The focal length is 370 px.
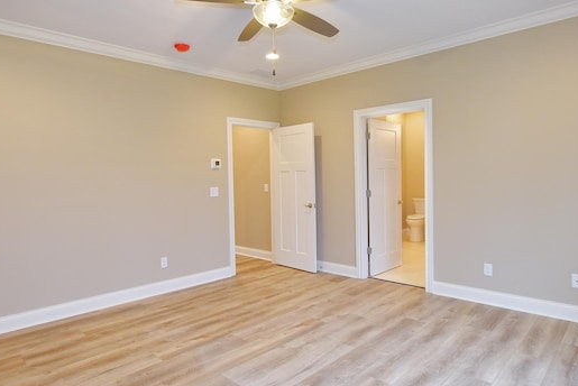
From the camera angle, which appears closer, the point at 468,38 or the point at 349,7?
the point at 349,7

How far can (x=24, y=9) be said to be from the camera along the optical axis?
2.92 metres

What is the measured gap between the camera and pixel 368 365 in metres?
2.66

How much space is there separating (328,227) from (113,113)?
304cm

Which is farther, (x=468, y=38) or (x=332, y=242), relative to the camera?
(x=332, y=242)

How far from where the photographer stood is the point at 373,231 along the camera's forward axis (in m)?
4.91

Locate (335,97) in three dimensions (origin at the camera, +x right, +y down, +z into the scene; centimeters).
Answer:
(61, -129, 493)

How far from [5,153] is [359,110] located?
380cm

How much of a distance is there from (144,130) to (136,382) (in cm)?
264

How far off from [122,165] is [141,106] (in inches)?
28.1

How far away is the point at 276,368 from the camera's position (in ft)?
8.60

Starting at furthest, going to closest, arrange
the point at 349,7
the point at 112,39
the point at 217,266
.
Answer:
1. the point at 217,266
2. the point at 112,39
3. the point at 349,7

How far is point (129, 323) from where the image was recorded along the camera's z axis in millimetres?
3441

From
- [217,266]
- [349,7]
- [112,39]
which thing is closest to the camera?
[349,7]

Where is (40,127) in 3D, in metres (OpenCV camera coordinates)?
(-2.35, -0.62, 3.40)

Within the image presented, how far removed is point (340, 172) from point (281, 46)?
6.02 feet

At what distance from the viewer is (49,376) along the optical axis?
2.54 m

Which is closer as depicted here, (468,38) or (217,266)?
(468,38)

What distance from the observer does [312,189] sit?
5040mm

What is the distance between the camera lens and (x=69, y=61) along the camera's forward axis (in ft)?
11.7

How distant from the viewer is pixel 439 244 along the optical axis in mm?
4099

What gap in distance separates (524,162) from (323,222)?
251cm

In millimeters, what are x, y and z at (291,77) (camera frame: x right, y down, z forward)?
(28, -1642, 5220)
